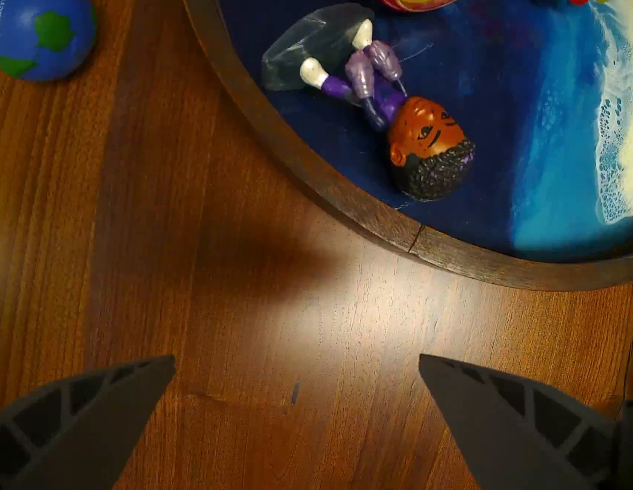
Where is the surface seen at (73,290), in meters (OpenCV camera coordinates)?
(-0.155, 0.028, 0.211)

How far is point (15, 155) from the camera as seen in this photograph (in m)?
0.20

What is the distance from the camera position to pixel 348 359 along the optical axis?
224mm

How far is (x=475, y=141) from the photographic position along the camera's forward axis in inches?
8.37

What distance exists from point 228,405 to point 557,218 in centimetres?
24.0

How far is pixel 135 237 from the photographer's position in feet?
0.70

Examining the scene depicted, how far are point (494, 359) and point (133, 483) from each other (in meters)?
0.26

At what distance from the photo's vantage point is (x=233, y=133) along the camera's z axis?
0.21 meters

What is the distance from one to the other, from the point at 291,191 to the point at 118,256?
114 mm

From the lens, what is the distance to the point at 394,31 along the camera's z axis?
0.21 meters

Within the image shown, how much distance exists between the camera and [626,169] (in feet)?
0.72

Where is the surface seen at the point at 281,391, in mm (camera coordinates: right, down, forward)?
(-22, 94, 222)

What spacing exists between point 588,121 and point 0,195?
1.272ft

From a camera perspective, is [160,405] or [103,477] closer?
[103,477]

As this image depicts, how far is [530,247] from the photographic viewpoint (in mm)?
216

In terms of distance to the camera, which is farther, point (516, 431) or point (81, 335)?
point (81, 335)

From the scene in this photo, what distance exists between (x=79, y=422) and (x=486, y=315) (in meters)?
0.23

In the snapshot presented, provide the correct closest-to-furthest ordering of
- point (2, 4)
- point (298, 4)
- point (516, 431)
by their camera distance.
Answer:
point (516, 431) < point (2, 4) < point (298, 4)

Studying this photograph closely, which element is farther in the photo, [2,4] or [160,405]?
[160,405]

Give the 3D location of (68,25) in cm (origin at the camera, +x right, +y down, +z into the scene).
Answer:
(-12.9, -11.7, 16.3)

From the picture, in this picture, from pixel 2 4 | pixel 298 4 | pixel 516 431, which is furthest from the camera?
pixel 298 4

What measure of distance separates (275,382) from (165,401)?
2.91 inches

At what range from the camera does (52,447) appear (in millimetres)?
56
